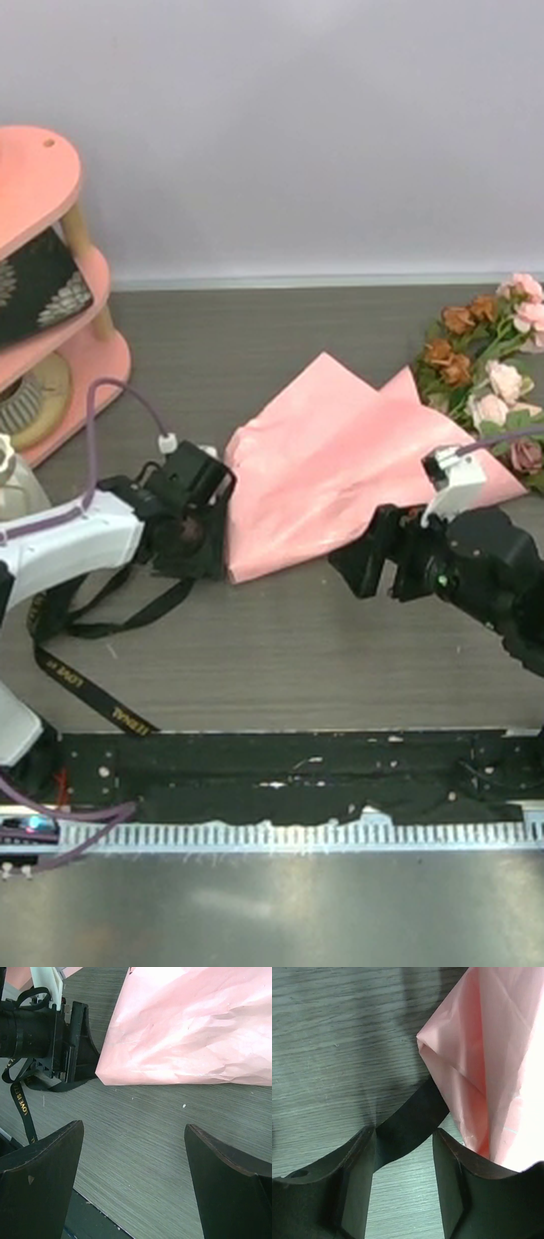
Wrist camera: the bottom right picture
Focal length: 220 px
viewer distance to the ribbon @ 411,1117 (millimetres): 147
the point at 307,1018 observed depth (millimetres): 114
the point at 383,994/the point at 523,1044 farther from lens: point at 383,994
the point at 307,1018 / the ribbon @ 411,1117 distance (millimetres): 82
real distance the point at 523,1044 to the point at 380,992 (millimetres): 75
